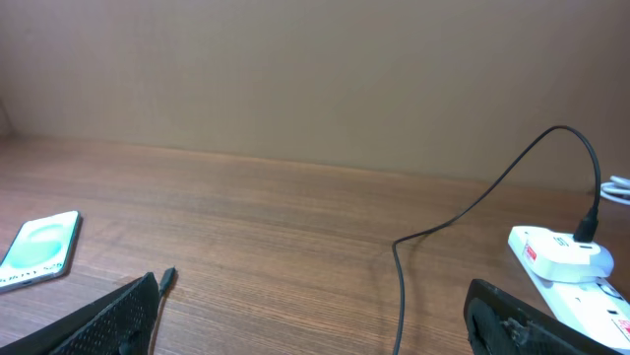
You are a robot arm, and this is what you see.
Q: If the photo were cut vertically halfway between the phone and the white adapter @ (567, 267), would the white adapter be on the left or right piece?
A: Right.
Q: Suppose the picture is rotated 360 degrees. Which side of the gripper would the phone then be on, left or right?
A: Left.
Q: Which way must the camera pan, right or left, for the white adapter to arrive at the middle of the frame?
A: Right.
